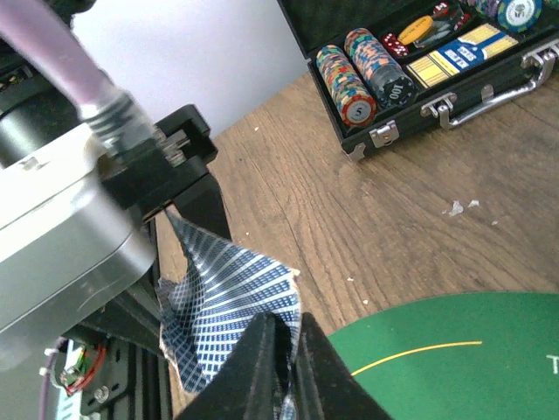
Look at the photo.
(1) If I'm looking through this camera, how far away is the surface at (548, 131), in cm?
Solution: 30.0
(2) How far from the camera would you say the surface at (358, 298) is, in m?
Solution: 0.301
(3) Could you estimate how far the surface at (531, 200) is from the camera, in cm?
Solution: 27.6
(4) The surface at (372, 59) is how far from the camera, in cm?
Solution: 39.8
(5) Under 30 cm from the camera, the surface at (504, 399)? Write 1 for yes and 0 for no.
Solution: 1
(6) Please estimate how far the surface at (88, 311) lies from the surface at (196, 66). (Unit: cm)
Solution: 55.2
